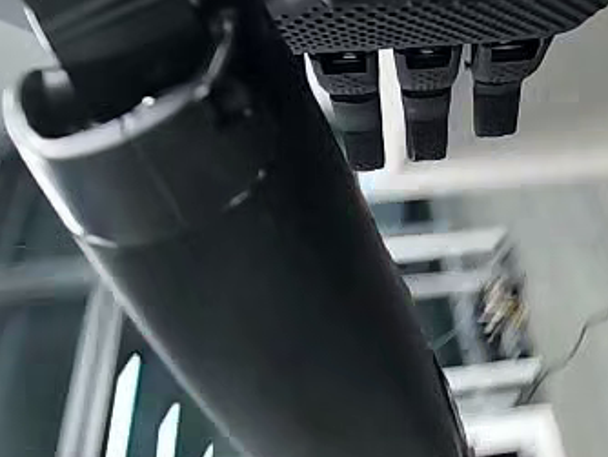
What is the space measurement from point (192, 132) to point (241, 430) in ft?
0.124

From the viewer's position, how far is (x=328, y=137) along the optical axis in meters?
0.061

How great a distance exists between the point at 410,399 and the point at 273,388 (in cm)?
1.8

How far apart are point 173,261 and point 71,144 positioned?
0.014 m

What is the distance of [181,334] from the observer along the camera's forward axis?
0.203 ft

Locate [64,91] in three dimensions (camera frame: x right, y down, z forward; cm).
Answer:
(-2.2, -1.3, 5.6)

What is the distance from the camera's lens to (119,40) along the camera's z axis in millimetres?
53

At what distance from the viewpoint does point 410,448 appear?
0.233 ft

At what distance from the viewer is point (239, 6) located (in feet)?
0.175

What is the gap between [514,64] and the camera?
0.402 ft

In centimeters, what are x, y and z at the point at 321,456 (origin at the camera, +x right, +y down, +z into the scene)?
(0.2, 2.9, 6.9)

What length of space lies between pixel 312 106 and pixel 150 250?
0.073 feet

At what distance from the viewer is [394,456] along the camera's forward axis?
7.0cm

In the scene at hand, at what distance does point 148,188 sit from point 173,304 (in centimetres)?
1.3

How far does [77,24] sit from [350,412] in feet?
0.164

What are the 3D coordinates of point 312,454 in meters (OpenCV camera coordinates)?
(0.001, 0.028, 0.069)

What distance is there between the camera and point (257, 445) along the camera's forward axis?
7.0cm

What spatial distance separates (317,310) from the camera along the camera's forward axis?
0.061 meters
